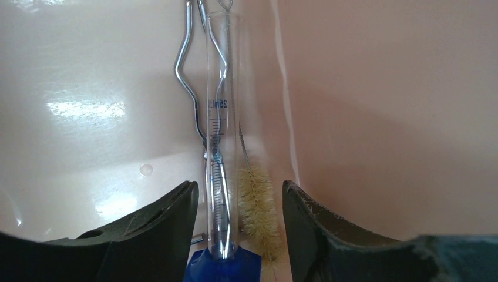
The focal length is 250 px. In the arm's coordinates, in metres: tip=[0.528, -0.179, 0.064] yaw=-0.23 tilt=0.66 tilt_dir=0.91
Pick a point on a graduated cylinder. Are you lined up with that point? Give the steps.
Graduated cylinder: at (219, 147)
Spot straight below the gripper: (228, 170)
Gap right in the image ~ -0.006 m
Gap up in the image ~ 0.016 m
Image right, in the arm's axes = (cos(yaw), sin(yaw)) = (cos(-0.23), sin(-0.23)) = (0.974, -0.228)
Image up, in the arm's axes = (-sin(yaw), cos(yaw)) = (0.228, 0.974)
Move = gap right * image right + gap up * image up = -0.006 * (0.974, -0.228) + 0.016 * (0.228, 0.974) = (-0.002, 0.017) m
Target = tip + move = (0.528, -0.179) + (-0.002, 0.017) = (0.526, -0.162) m
Length of the move = sqrt((-0.002)**2 + 0.017**2) = 0.017 m
Lined up (within 0.02 m)? 0.017 < 0.02, so yes
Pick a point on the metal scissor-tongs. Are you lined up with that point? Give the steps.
Metal scissor-tongs: at (178, 71)
Spot straight below the gripper: (228, 170)
Gap right in the image ~ -0.030 m
Gap up in the image ~ 0.066 m
Image right, in the arm's axes = (cos(yaw), sin(yaw)) = (cos(-0.23), sin(-0.23)) = (0.974, -0.228)
Image up, in the arm's axes = (-sin(yaw), cos(yaw)) = (0.228, 0.974)
Move = gap right * image right + gap up * image up = -0.030 * (0.974, -0.228) + 0.066 * (0.228, 0.974) = (-0.014, 0.071) m
Target = tip + move = (0.528, -0.179) + (-0.014, 0.071) = (0.514, -0.108) m
Length of the move = sqrt((-0.014)**2 + 0.071**2) = 0.072 m
Lined up (within 0.02 m)? 0.072 >= 0.02, so no
